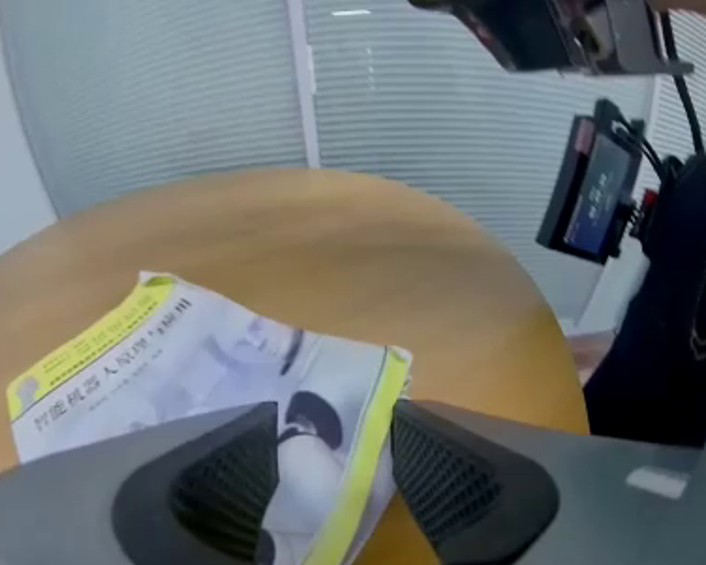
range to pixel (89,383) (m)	0.148
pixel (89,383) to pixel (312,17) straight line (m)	0.802
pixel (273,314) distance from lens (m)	0.227
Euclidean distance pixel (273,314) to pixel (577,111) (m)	0.957
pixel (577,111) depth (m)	0.614
